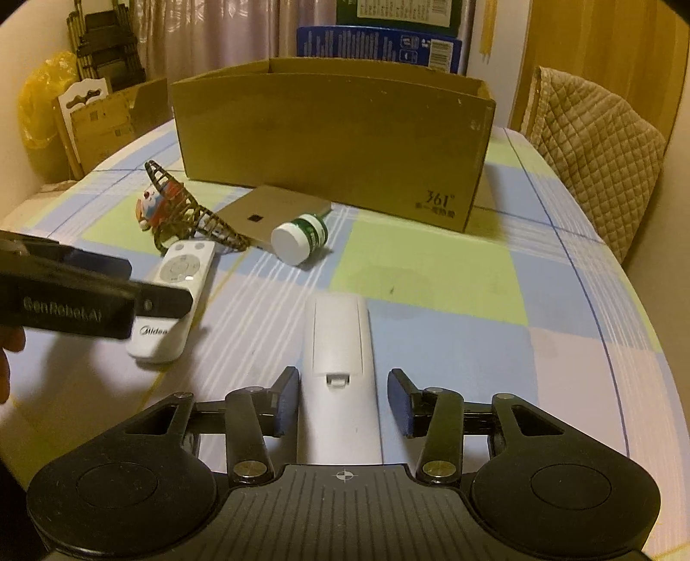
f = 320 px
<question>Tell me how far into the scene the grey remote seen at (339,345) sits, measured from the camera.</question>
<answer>Approximately 15.8 centimetres.</answer>
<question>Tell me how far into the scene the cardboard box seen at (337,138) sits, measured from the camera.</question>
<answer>Approximately 26.2 centimetres.</answer>
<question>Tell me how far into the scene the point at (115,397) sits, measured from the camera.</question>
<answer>Approximately 15.2 centimetres.</answer>
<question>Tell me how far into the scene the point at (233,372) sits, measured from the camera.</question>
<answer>Approximately 17.4 centimetres.</answer>
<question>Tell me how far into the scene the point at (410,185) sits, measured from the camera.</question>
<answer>Approximately 27.2 centimetres.</answer>
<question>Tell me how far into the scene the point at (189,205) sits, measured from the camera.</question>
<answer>Approximately 24.0 centimetres.</answer>
